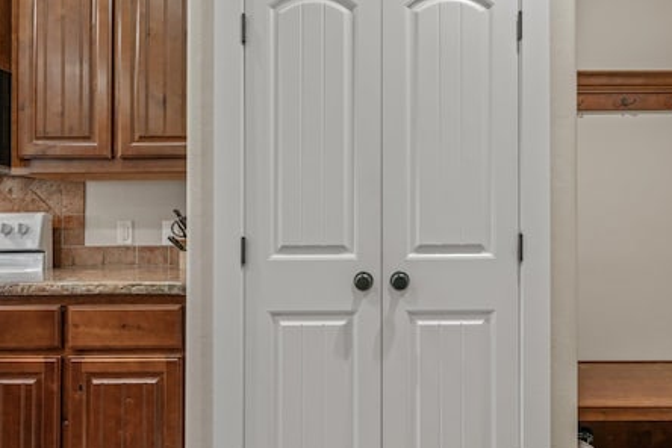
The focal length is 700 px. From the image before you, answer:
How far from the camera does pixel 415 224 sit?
2.31 meters

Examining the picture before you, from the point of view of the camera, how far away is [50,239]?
3289 millimetres

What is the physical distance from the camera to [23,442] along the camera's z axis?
2.58m

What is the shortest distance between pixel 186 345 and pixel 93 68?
1.29 m

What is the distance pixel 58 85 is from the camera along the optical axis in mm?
2990

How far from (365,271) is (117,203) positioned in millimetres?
1566

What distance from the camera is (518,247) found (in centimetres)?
229

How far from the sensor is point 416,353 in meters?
2.32

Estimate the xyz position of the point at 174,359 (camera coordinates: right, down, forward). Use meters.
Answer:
(-0.58, 0.49, 2.57)

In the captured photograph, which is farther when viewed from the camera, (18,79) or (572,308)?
(18,79)

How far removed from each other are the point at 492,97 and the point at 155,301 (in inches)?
55.3

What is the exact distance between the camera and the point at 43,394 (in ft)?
8.48

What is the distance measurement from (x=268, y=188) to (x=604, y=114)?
1.98 metres

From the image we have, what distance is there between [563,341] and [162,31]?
2021mm

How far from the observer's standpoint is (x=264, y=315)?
2.35 metres

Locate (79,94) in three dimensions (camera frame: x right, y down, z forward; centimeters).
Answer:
(-107, -54, 299)

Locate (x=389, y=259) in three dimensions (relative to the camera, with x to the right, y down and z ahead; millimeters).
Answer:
(180, 119, 2316)

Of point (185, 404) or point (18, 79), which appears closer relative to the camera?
point (185, 404)

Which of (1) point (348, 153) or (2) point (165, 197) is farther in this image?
(2) point (165, 197)

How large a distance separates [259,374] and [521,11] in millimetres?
1492

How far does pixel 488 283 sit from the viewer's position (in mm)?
2299
